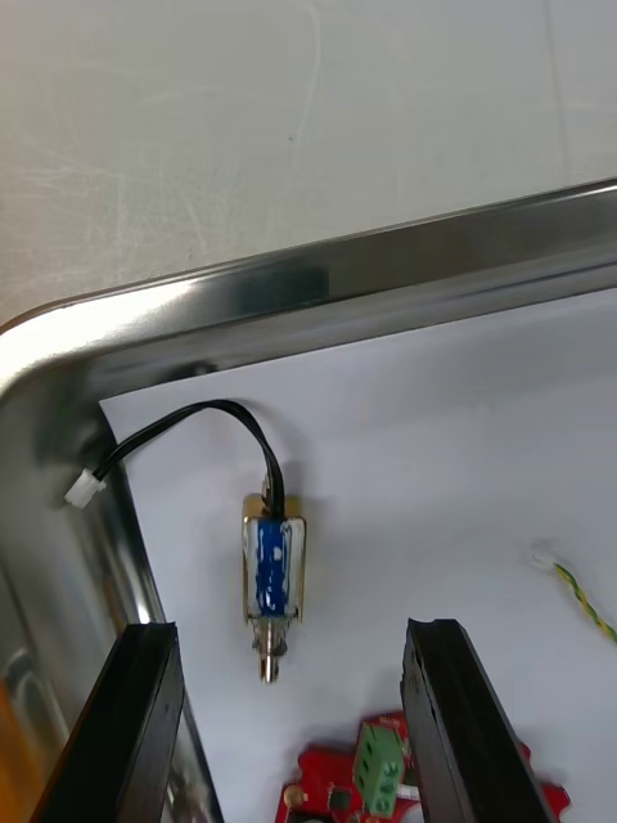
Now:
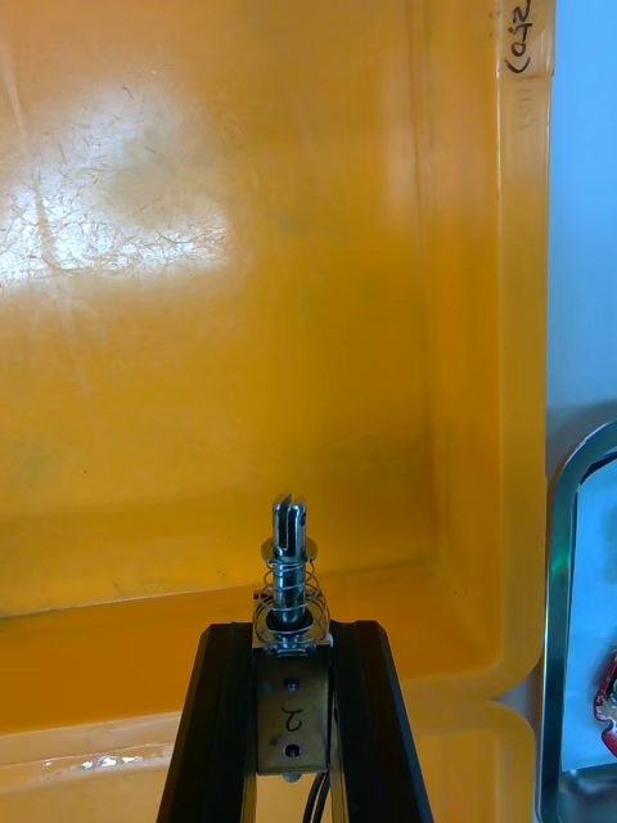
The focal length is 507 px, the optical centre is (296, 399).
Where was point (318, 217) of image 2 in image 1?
out of view
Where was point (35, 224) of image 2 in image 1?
out of view
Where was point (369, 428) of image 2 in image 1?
out of view
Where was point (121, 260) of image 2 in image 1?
out of view
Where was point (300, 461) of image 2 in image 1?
out of view
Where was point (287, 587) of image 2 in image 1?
moved
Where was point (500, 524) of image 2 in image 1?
out of view
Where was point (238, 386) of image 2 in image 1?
out of view
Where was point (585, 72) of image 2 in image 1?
out of view
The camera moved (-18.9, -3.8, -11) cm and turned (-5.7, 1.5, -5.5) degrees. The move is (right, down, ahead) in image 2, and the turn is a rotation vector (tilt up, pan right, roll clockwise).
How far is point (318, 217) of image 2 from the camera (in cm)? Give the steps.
In image 1: out of view, so can't triangulate
Depth ≈ 20.6 cm
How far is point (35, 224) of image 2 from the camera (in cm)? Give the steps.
In image 1: out of view, so can't triangulate
Depth ≈ 20.2 cm
